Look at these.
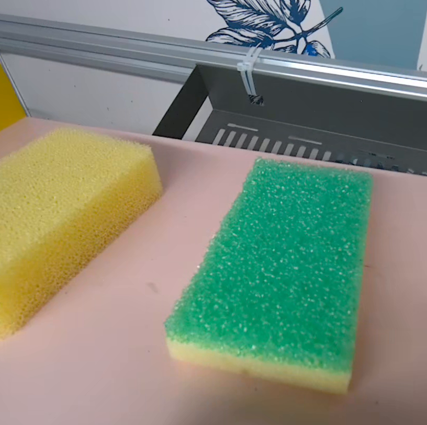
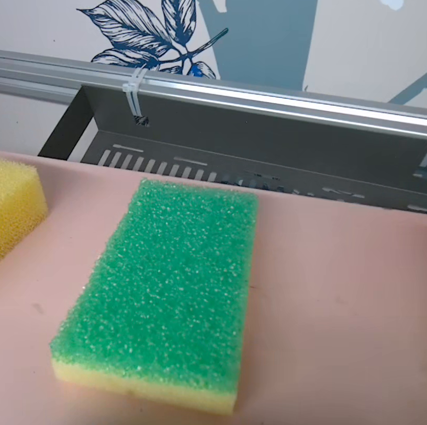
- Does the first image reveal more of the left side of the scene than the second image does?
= yes
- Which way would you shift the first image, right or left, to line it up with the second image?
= left
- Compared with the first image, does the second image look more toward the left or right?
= right
